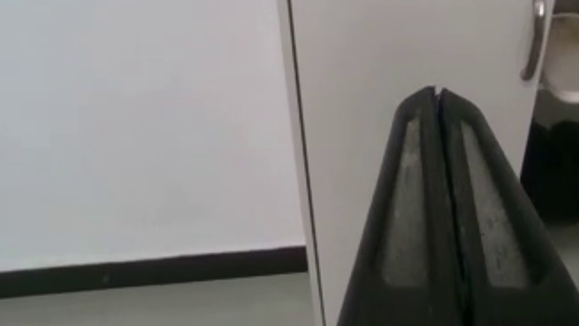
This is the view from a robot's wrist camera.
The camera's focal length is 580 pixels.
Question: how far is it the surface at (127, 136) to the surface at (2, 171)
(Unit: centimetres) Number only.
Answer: 21.9

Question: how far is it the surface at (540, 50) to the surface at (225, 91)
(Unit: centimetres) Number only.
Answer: 52.8

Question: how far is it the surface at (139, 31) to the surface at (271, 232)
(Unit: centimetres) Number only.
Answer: 46.3

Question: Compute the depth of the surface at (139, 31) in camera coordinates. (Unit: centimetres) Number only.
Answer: 87.7

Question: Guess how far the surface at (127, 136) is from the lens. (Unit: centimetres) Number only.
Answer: 100.0

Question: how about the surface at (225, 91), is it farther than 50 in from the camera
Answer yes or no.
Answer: No.

